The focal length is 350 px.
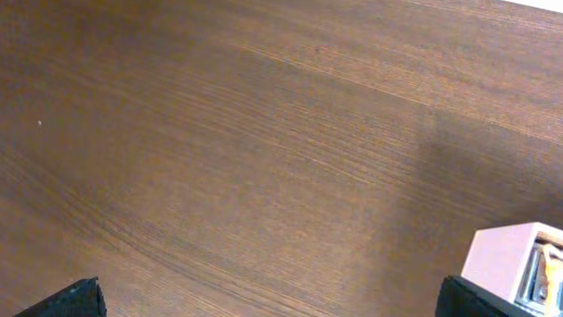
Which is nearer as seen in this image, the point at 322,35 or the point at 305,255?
the point at 305,255

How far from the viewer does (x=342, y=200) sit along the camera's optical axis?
37.5 cm

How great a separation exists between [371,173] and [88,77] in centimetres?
37.7

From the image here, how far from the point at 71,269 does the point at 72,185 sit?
0.099 meters

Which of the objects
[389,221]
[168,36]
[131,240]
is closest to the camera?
[389,221]

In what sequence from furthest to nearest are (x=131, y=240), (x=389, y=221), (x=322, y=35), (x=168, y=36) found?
(x=168, y=36) > (x=322, y=35) > (x=131, y=240) > (x=389, y=221)

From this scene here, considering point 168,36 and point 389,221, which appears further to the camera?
point 168,36

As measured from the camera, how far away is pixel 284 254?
36.9cm

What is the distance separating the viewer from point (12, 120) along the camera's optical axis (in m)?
0.457

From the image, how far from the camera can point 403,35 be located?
0.416m

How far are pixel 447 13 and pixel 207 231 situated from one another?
36.9 cm

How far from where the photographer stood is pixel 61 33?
1.586 feet

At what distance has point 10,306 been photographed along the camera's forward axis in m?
0.391

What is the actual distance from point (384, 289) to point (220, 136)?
0.242 metres

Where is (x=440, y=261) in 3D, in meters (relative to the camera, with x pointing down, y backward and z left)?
(0.102, -0.348, -0.157)

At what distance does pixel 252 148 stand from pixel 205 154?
0.182ft

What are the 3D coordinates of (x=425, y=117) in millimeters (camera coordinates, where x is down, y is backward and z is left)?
(-45, -388, -156)

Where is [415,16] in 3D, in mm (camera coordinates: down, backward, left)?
(-165, -421, -156)

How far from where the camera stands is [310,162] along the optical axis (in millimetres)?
391

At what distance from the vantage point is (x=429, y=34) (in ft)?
1.353

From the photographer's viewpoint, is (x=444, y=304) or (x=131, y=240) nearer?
(x=444, y=304)

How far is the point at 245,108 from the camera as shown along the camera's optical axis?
418mm

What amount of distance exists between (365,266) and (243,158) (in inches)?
6.87
